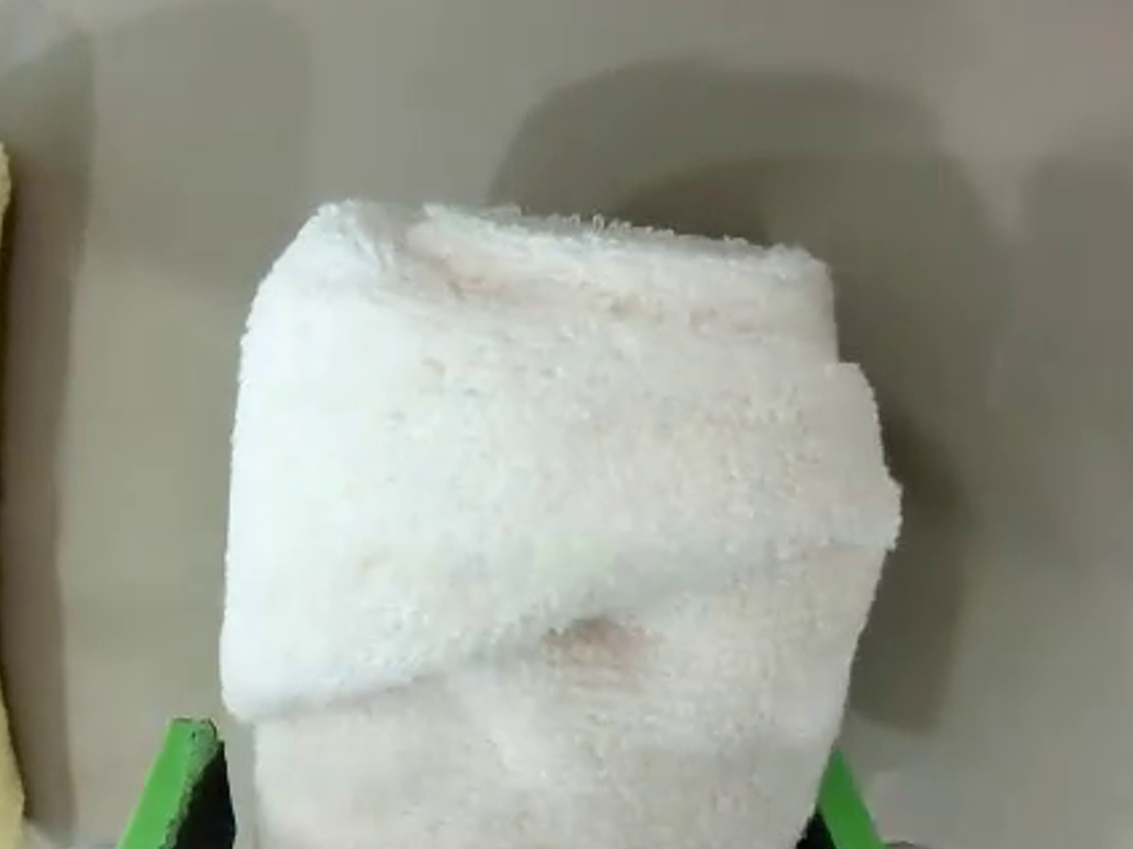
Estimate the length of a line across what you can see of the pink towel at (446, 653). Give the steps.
Physical size ≈ 6.7 cm
Edge pixels: (220, 639), (849, 679)
Apparent size = √((849 - 220)² + (679 - 639)²) = 630 px
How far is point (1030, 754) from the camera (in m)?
0.14
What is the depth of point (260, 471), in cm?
9.3
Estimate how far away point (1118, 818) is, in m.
0.13
